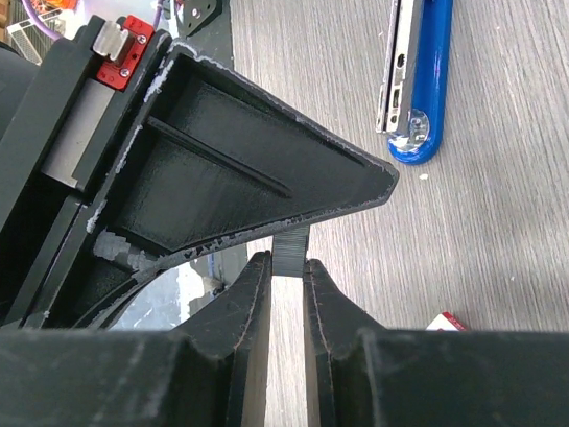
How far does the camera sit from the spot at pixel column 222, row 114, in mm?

129 millimeters

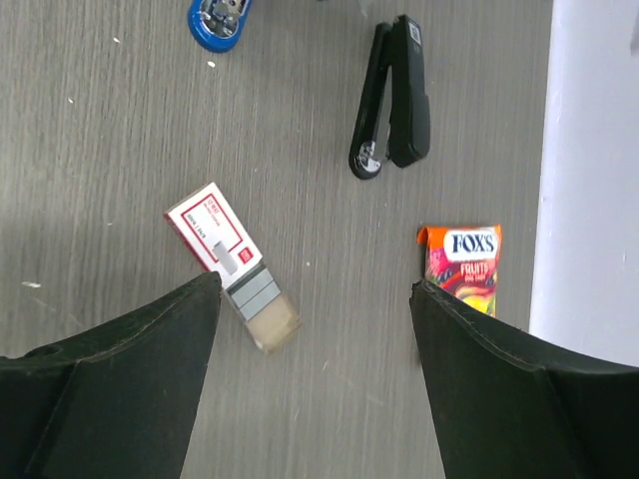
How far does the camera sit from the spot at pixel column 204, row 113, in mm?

280 millimeters

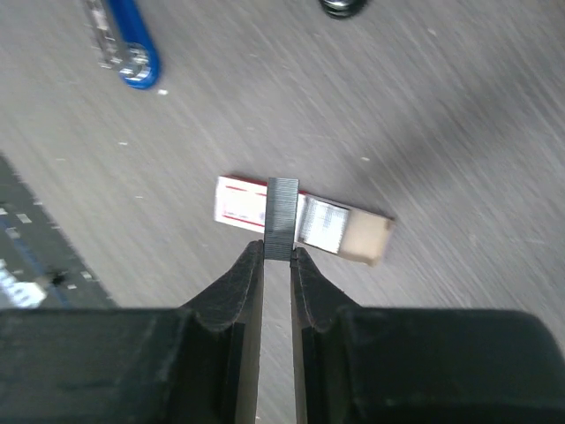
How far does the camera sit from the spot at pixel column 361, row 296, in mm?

281 millimeters

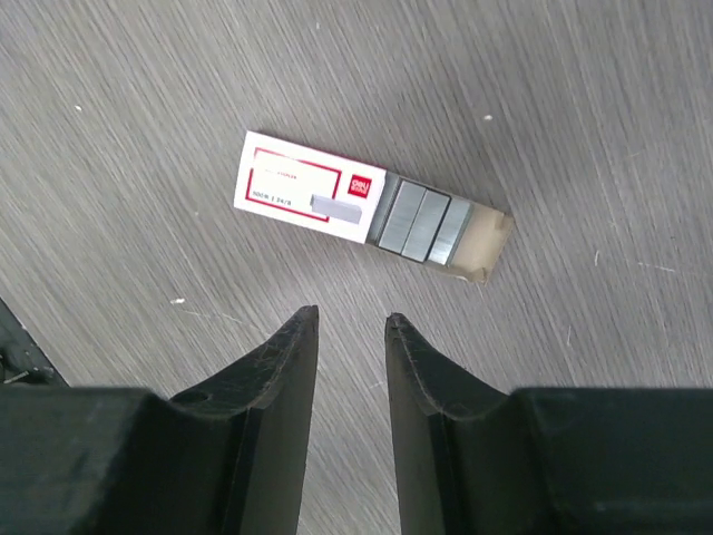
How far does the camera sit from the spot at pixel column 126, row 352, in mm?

262 millimeters

